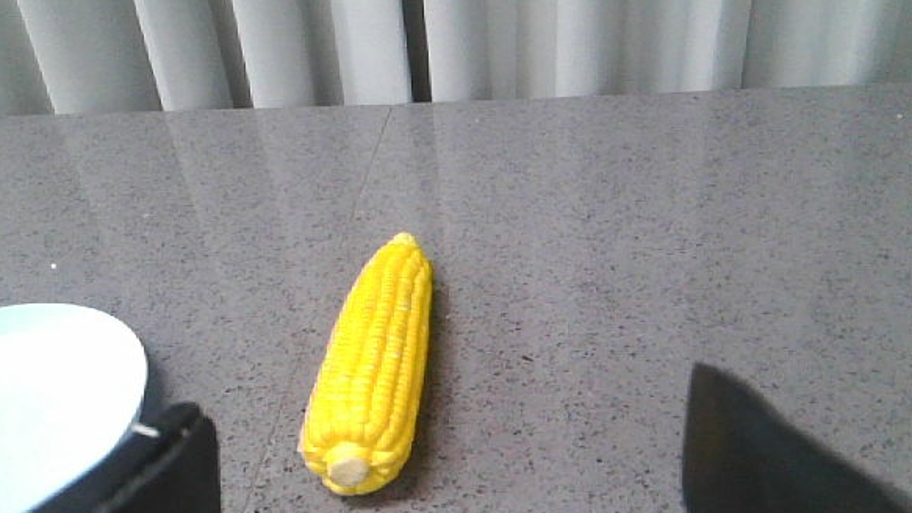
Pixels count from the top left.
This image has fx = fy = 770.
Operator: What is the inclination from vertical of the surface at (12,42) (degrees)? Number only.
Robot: 1
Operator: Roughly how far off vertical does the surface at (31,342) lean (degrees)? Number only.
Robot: 65
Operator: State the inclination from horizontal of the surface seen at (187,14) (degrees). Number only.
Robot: 90
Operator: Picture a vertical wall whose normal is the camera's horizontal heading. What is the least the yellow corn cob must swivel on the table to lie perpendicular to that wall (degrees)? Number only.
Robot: 9
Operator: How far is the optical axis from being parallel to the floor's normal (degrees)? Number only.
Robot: 57
